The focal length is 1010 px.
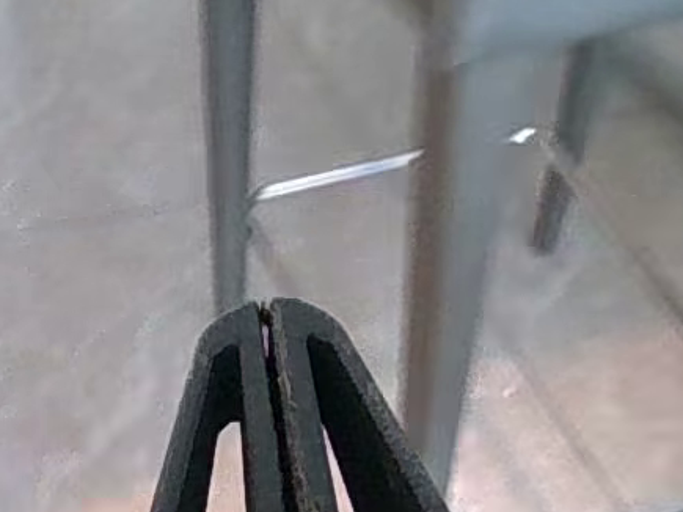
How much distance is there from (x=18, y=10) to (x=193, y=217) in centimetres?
64.1

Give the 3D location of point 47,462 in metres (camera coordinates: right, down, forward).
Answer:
(-0.291, 0.204, 0.964)

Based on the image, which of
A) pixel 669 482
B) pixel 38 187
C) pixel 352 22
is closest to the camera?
pixel 669 482

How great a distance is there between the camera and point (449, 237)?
57.4 cm

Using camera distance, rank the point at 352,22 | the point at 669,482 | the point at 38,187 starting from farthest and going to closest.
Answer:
1. the point at 352,22
2. the point at 38,187
3. the point at 669,482

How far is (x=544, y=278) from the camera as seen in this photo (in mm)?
1216

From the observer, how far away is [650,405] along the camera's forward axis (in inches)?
42.39

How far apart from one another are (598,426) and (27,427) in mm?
579

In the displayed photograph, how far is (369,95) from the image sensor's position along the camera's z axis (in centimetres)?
151.9

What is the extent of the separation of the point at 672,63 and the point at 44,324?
866 millimetres

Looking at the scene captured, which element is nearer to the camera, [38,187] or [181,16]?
[38,187]

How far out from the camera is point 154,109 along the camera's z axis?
146.6cm

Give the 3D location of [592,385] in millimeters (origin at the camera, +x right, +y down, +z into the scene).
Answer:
(258, 138, 1095)

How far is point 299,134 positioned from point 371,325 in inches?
15.24

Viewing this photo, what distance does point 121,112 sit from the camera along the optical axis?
145.5 cm

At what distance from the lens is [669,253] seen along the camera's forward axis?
1.259 m

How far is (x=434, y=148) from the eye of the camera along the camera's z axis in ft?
1.812

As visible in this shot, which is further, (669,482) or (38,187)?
(38,187)

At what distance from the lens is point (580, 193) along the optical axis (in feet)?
3.642

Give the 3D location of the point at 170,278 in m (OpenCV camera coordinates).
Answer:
(-0.202, 0.027, 1.184)

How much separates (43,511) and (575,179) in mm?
643

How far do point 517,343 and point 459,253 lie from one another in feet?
1.898
